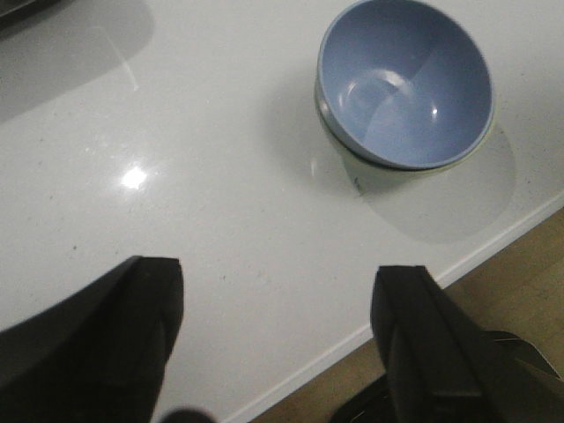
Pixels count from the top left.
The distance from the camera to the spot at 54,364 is 7.0 centimeters.
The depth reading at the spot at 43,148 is 38.3 centimeters.
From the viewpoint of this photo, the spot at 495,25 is 41.2 centimeters away.
